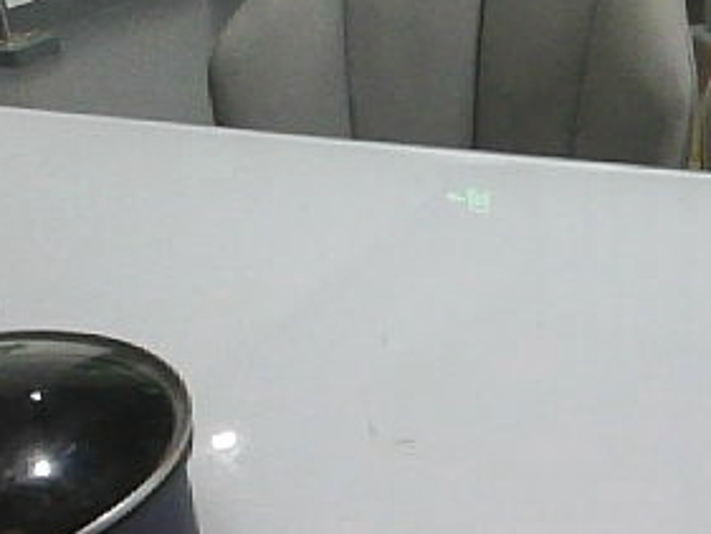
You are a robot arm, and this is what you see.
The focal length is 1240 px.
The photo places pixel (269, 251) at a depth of 82 centimetres.
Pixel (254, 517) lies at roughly 55 centimetres from the camera.
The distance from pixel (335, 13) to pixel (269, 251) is 52 centimetres.
